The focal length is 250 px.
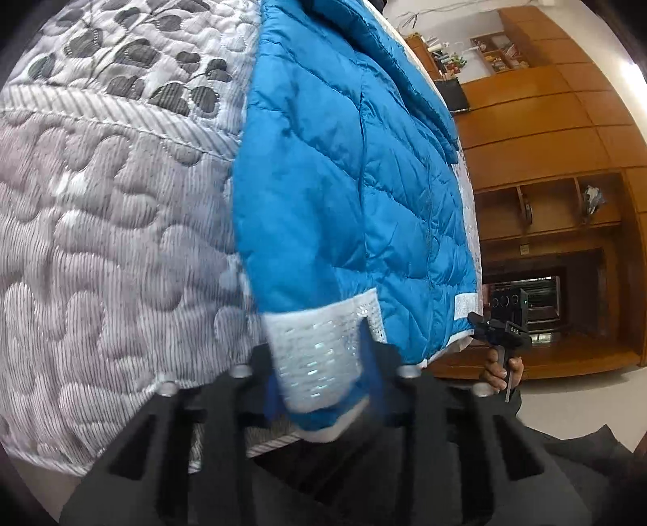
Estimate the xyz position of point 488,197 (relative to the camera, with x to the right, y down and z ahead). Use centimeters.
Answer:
(121.8, -51.1, 150.7)

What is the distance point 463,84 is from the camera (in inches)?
60.21

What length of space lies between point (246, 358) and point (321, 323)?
4.3cm

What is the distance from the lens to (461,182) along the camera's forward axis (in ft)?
1.980

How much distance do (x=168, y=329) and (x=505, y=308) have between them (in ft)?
1.707

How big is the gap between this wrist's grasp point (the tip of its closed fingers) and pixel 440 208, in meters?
0.239

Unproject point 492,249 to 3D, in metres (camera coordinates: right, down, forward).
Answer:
(1.381, -0.138, 1.705)

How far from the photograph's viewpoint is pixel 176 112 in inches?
3.56

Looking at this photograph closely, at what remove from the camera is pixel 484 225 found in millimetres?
1638

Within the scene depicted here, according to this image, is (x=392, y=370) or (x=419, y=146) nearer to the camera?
(x=392, y=370)

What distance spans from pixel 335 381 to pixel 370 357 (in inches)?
1.09

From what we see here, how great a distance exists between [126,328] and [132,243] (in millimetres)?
34

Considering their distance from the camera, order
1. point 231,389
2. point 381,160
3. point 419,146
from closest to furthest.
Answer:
1. point 231,389
2. point 381,160
3. point 419,146

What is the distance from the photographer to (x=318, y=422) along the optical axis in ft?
0.356

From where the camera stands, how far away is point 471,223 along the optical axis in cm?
62.2

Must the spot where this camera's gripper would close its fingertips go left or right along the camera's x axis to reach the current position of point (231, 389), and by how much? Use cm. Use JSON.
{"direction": "left", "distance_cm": 3.0}

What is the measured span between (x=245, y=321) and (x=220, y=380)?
0.046 meters

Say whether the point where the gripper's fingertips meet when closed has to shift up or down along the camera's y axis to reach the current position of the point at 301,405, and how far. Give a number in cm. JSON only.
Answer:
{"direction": "down", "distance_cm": 2.9}

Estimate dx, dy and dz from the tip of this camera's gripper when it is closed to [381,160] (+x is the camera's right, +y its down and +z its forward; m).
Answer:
(0.045, -0.116, 0.046)

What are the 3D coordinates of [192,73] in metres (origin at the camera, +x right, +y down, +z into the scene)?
(-0.075, -0.109, 0.093)

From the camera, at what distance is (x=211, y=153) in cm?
10.7

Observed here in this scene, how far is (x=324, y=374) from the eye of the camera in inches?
4.23

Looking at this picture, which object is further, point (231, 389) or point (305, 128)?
point (305, 128)

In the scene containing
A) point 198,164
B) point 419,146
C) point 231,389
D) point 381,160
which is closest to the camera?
point 231,389

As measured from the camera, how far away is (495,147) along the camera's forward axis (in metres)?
1.371

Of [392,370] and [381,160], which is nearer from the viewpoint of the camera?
[392,370]

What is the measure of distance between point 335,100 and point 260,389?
17.3 cm
